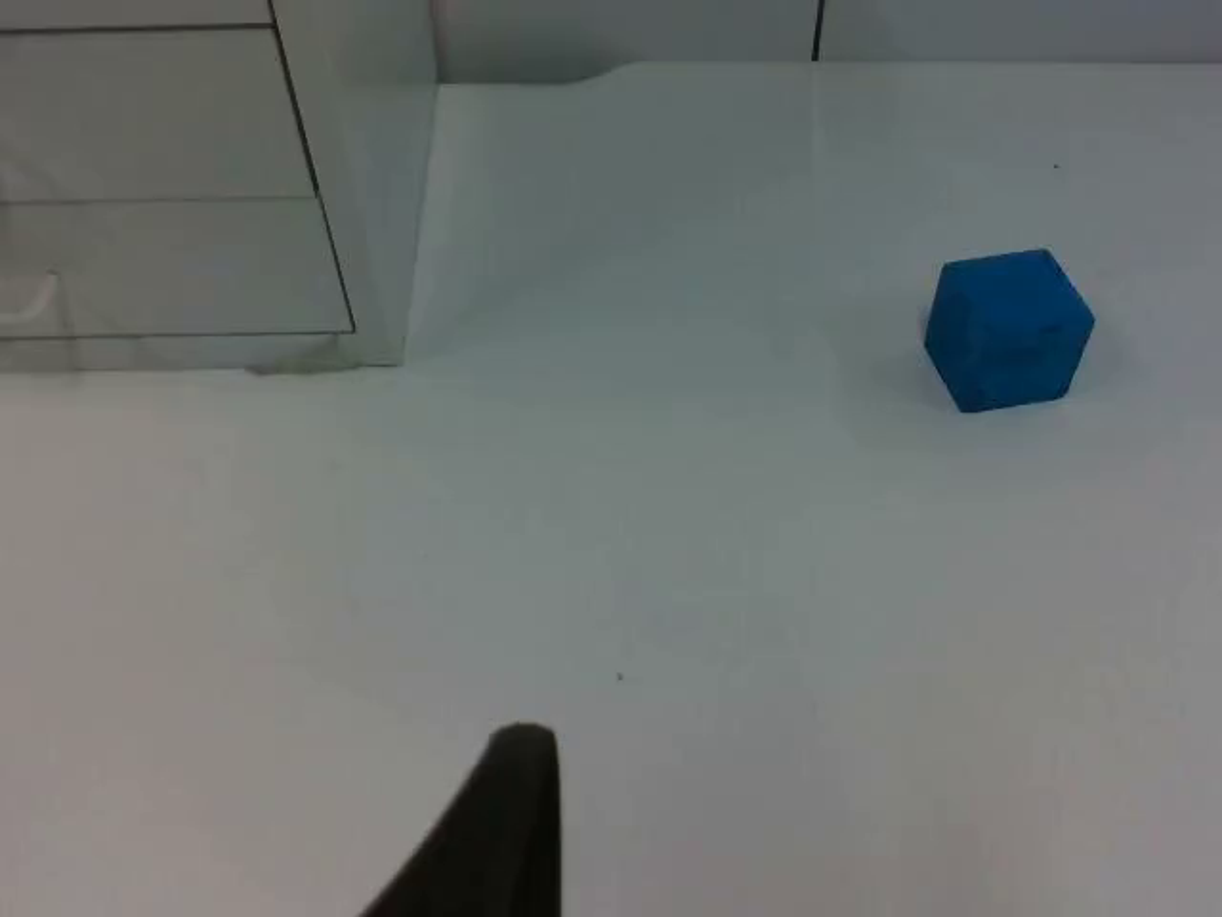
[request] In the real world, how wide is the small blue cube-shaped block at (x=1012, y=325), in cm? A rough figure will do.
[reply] I'd say 8 cm.
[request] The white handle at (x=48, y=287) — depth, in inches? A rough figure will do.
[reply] I'd say 20 in.
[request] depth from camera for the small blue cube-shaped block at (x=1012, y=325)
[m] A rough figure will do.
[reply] About 0.50 m.
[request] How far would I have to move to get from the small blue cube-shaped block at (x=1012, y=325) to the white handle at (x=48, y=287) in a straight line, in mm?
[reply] Roughly 421 mm.
